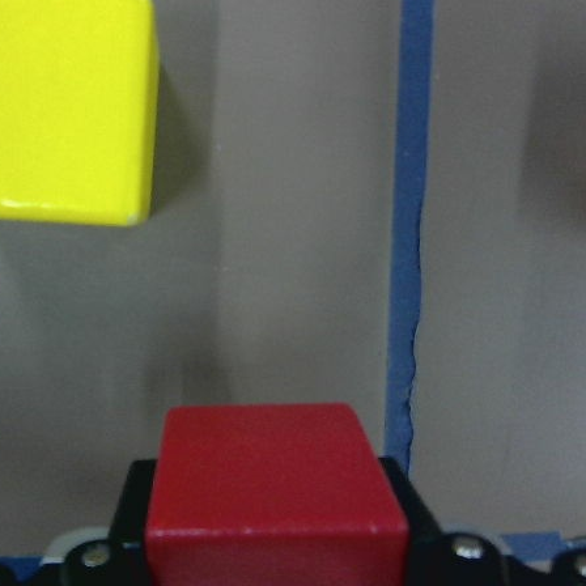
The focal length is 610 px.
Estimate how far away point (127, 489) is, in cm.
12.7
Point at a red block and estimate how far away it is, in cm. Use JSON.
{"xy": [272, 495], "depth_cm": 11.9}
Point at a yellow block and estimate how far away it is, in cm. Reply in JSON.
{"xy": [34, 89], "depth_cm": 12.6}
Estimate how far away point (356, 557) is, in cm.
10.9
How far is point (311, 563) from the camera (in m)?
0.11
